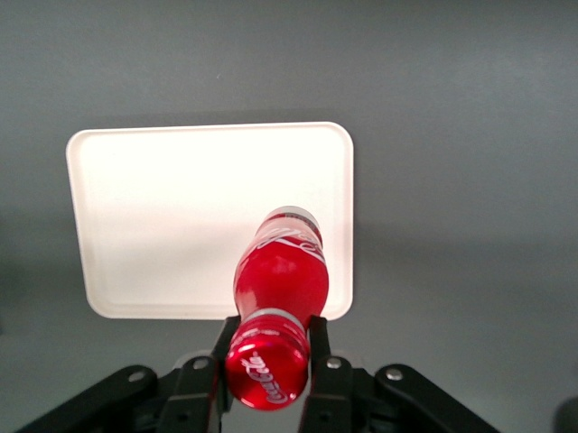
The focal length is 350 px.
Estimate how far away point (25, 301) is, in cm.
51.5
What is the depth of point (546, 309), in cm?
47.4
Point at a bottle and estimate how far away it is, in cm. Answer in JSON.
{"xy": [282, 279], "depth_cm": 17.1}
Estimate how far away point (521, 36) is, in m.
0.41
